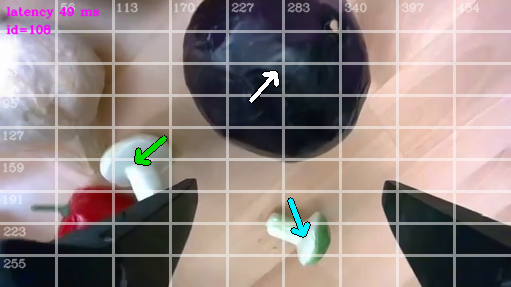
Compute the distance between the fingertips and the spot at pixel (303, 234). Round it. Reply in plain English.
I'd put it at 2 inches.
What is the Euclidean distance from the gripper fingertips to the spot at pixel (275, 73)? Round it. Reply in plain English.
Estimated at 2 inches.
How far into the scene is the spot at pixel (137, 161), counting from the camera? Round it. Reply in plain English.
Depth: 5 inches.
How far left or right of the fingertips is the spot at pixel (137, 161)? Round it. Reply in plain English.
It comes to 3 inches to the left.
